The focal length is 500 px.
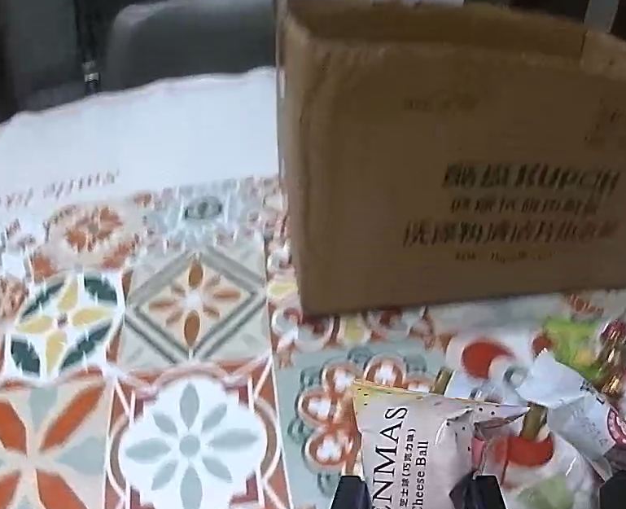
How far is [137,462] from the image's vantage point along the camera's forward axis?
8.50 inches

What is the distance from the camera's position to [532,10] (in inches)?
113.79

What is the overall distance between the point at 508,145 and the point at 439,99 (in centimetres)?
4.3

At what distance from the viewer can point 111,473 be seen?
8.33 inches

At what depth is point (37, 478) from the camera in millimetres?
209

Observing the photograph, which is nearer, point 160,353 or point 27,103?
point 160,353

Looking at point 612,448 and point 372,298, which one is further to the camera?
point 372,298

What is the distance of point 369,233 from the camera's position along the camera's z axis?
244mm

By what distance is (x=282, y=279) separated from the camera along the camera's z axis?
12.30 inches

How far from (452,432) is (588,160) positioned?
18.4 cm

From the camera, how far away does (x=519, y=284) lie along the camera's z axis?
0.924 ft

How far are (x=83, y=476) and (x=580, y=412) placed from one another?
0.723 feet

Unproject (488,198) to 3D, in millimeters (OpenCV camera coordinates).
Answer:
(85, -30, 238)

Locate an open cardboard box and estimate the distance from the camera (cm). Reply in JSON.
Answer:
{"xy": [479, 168], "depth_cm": 22.6}

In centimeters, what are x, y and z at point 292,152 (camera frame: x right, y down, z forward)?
(-1.0, -4.7, 22.8)

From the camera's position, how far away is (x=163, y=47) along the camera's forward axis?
65.5cm

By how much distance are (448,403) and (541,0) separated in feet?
11.343

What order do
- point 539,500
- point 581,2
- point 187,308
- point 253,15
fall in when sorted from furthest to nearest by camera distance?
point 581,2 → point 253,15 → point 187,308 → point 539,500
